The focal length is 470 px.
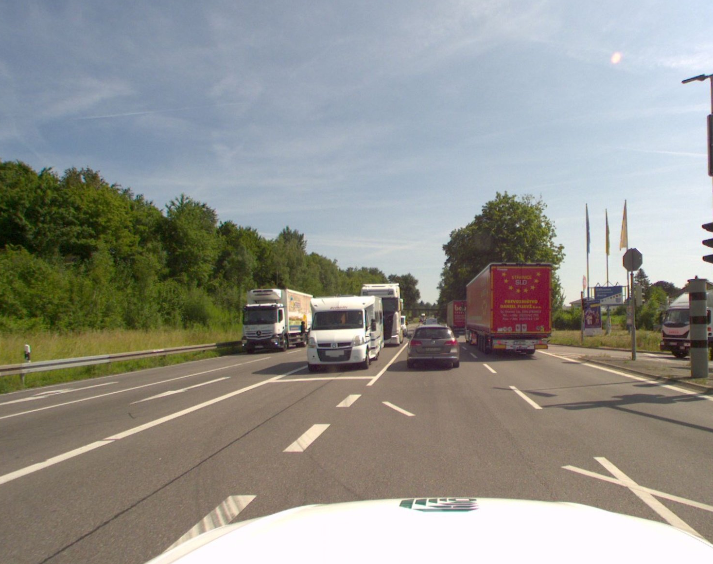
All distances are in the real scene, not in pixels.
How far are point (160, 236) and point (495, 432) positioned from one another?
174 feet

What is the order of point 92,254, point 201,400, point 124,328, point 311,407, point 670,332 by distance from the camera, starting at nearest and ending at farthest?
point 311,407
point 201,400
point 670,332
point 124,328
point 92,254

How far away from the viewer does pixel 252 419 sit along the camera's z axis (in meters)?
7.97

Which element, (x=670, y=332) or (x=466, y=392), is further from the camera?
(x=670, y=332)

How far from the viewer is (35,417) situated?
1023cm

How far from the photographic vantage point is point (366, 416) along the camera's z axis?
788 cm

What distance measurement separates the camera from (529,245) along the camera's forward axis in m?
55.4

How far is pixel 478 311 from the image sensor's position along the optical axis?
969 inches

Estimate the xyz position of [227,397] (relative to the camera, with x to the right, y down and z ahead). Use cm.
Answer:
(-281, 261, 1112)

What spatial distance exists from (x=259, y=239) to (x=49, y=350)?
56385 mm

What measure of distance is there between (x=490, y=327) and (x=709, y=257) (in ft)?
32.7

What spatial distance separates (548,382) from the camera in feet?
37.2

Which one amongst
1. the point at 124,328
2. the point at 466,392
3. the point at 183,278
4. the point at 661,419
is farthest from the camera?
the point at 183,278

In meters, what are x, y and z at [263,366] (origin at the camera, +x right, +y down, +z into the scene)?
(-3.67, 3.53, 20.35)

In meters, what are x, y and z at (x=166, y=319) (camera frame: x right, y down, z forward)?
(-16.84, 3.58, 46.50)

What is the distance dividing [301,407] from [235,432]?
202 centimetres

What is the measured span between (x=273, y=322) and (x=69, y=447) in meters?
23.0

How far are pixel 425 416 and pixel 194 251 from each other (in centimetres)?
4851

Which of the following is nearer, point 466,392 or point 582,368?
point 466,392

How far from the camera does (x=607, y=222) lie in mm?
40330

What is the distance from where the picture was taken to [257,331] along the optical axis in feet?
98.6

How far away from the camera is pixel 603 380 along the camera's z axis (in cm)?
1141

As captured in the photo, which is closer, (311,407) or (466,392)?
(311,407)
